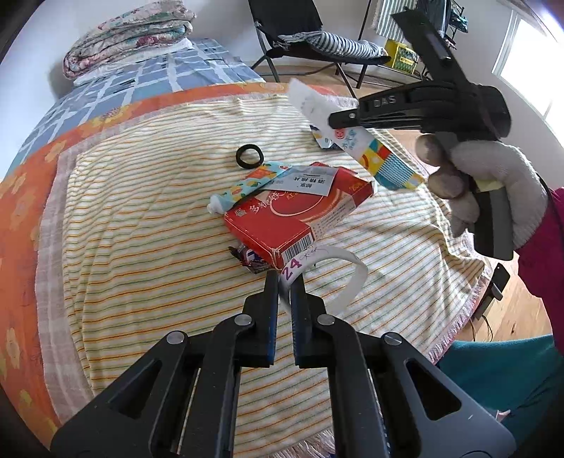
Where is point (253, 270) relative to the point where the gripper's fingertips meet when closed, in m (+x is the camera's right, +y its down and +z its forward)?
(-0.025, 0.007, 0.054)

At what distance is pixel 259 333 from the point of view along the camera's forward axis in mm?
75

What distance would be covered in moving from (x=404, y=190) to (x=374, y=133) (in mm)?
155

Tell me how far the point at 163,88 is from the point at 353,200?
596mm

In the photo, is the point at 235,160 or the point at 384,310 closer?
the point at 384,310

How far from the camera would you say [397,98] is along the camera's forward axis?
0.116 meters

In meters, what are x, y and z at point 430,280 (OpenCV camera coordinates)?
(0.182, 0.071, 0.215)

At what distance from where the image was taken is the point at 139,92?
0.445 meters

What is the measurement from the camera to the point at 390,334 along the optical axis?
6.6 cm

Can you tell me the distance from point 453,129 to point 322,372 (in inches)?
8.30

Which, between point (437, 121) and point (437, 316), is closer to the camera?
point (437, 121)

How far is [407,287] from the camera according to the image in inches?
8.08

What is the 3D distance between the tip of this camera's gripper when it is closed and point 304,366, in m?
0.068

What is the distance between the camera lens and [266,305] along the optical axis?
90mm

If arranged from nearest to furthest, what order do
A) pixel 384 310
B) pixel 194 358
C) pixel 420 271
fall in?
pixel 194 358 < pixel 384 310 < pixel 420 271

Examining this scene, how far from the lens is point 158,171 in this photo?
233mm

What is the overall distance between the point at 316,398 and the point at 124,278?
0.201 meters

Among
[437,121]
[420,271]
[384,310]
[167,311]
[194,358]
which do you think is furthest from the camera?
[420,271]

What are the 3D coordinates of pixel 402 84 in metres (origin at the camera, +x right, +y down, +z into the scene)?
(1.437, -1.674, 1.937)

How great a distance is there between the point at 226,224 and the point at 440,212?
325mm

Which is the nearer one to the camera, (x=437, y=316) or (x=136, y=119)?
(x=437, y=316)

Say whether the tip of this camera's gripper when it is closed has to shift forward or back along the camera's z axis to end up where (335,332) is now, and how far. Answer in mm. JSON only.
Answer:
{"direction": "back", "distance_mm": 60}

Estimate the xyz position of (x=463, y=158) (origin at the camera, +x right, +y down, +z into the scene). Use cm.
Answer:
(13.1, -4.7, 11.2)

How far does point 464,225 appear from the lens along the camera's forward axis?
13.6cm

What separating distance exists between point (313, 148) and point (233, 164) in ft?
0.400

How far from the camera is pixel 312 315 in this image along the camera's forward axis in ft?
0.269

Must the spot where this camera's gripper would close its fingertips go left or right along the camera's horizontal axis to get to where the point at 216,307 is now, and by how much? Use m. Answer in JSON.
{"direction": "left", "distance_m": 0.055}
